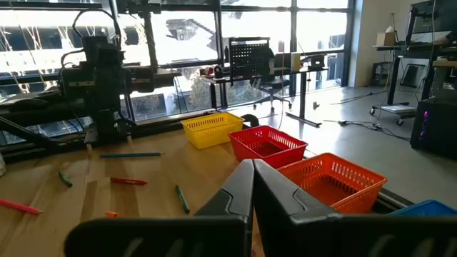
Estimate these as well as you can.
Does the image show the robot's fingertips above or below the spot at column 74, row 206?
Above.
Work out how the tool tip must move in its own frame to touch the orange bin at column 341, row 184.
Right by 17.3 centimetres, down by 17.0 centimetres and forward by 23.8 centimetres.
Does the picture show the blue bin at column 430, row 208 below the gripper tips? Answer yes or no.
Yes.
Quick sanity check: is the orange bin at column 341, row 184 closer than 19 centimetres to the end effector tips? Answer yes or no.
No.
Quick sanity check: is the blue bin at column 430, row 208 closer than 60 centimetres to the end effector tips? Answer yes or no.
Yes.
